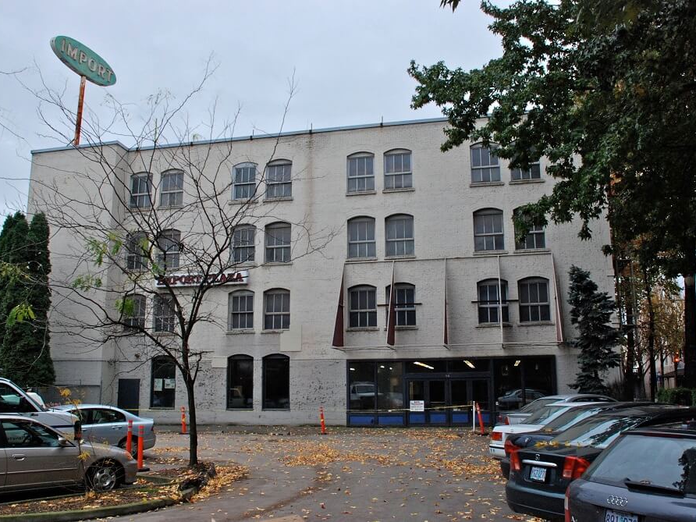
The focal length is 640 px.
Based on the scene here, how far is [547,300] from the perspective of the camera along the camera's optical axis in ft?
90.3

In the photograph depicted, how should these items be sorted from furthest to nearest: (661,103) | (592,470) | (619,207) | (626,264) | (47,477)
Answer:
1. (626,264)
2. (619,207)
3. (661,103)
4. (47,477)
5. (592,470)

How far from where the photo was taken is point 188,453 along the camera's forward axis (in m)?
18.3

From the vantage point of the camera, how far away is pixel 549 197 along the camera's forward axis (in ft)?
56.7

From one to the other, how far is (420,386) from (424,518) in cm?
1933

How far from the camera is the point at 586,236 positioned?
18122 millimetres

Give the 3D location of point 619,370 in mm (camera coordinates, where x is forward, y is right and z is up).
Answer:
(26117, 11081, -4464)

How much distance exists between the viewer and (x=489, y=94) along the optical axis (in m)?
17.0

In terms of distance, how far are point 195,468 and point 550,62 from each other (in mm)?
12905

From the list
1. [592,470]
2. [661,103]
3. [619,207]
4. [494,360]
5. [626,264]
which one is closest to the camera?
[592,470]

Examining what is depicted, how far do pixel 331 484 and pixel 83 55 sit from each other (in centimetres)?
2854

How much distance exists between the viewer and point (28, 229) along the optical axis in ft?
99.0

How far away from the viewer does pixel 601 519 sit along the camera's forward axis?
16.5ft

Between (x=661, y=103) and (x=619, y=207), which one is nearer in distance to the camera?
(x=661, y=103)

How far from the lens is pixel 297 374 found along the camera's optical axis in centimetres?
2931

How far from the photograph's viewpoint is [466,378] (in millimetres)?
27658

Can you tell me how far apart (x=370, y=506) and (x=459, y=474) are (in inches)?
150

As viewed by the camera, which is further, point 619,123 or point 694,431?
point 619,123

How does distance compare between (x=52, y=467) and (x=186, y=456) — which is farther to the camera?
(x=186, y=456)

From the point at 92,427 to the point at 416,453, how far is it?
8.53 meters

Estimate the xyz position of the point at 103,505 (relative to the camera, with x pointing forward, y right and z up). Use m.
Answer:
(9.77, -3.70, -3.70)

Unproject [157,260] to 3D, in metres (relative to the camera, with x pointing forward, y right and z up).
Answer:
(18.02, -5.33, 0.02)

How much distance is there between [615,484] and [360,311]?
24.2m
